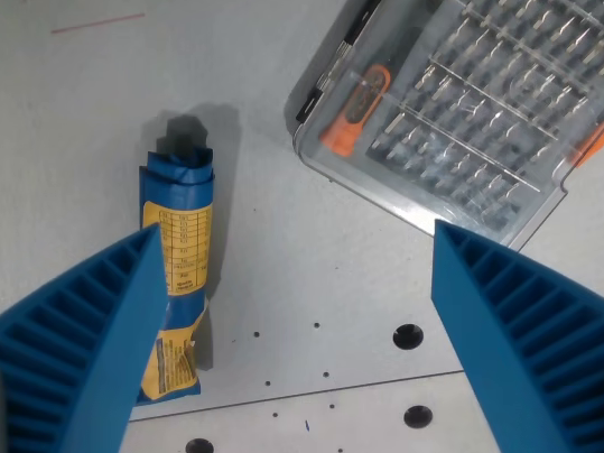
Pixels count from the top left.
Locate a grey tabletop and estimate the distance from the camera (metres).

(x=300, y=292), 0.389 m

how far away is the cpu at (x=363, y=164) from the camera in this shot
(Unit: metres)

Can't see any cpu.

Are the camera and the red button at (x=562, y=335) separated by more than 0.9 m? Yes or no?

Not in the image.

